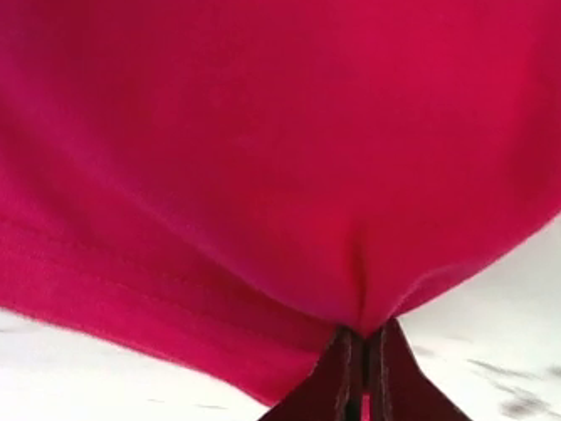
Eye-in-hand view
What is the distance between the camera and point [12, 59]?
approximately 12.6cm
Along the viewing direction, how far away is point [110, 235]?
approximately 14.7cm
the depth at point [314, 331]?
approximately 15.2cm
